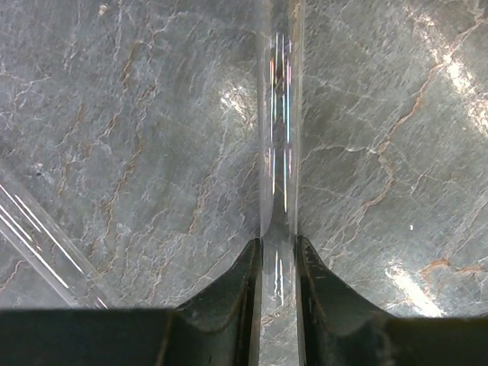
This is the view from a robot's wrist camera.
Ignoring left-right and up-down, how far ahead of the fingers along the approach axis is the test tube at (282,3)? Use mm. Answer in JSON. -> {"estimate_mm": 39}
Left/right offset of the test tube at (282,3) with respect to the end effector? Use mm. Answer in JSON. Use signs: + is left. -> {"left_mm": -1}
